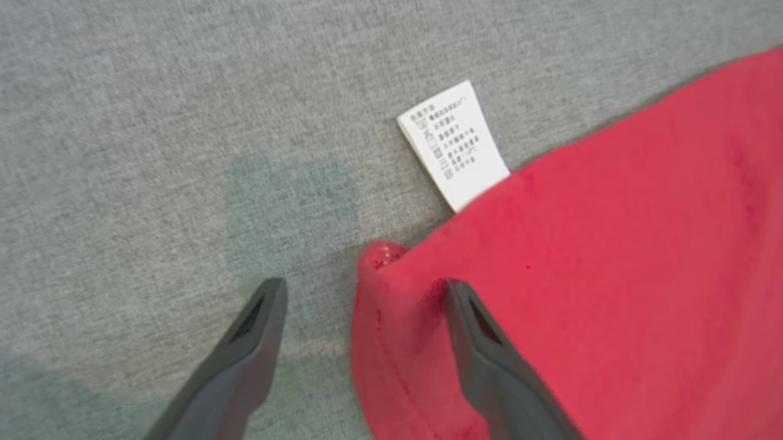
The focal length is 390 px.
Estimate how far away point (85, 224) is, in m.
0.102
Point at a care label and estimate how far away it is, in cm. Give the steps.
Pixel: (453, 145)
Opposite edges: (430, 97), (484, 190)
Span in pixels = √((484 − 430)² + (190 − 97)²) = 108 px
Actual span ≈ 3.3 cm
Depth = focal length × actual span ÷ span in pixels = 390 × 3.3 ÷ 108 = 11.9 cm
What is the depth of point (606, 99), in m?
0.132
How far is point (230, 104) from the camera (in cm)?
10.7
